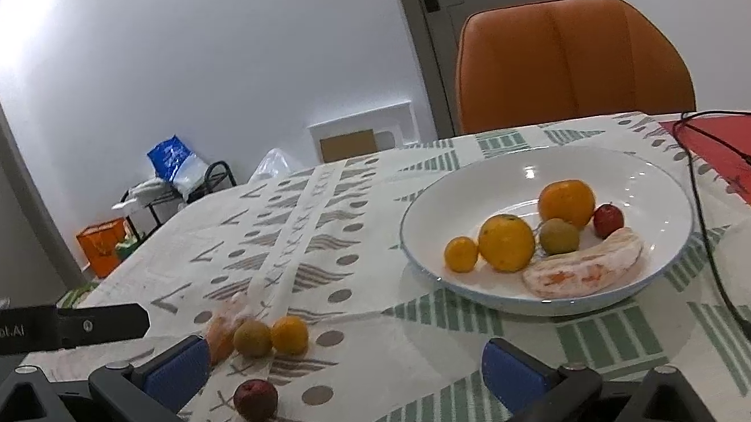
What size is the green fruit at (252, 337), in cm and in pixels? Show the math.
Physical size ≈ 2.6 cm
Opposite edges: (252, 319), (252, 357)
Apparent size = 357 - 319 = 38 px
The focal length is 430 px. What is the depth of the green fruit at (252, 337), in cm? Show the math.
Depth = focal length · physical size / apparent size = 430 · 2.6 / 38 = 29.4 cm
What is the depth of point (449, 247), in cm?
27.8
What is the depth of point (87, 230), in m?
2.383
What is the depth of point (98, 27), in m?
1.772
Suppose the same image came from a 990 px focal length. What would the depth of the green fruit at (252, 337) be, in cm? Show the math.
Depth = focal length · physical size / apparent size = 990 · 2.6 / 38 = 67.7 cm
